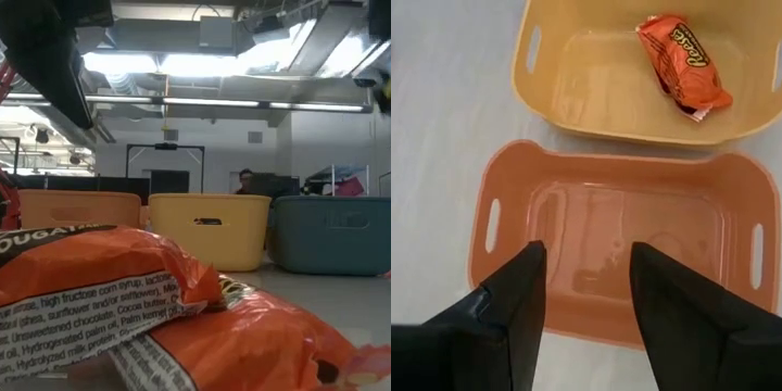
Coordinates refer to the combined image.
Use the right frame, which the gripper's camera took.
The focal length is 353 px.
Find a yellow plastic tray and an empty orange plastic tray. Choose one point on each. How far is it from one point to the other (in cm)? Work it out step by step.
Yellow plastic tray: at (558, 80), depth ~ 26.2 cm
Empty orange plastic tray: at (622, 241), depth ~ 23.4 cm
Difference in the image plane ~ 12.4 cm
Depth difference = 26.2 - 23.4 = 2.8 cm
Straight-line distance = sqrt(difference in the image plane**2 + depth difference**2) = sqrt(12.4**2 + 2.8**2) = 12.7 cm
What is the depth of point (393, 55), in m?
0.318
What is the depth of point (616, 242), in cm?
23.5
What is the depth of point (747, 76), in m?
0.231
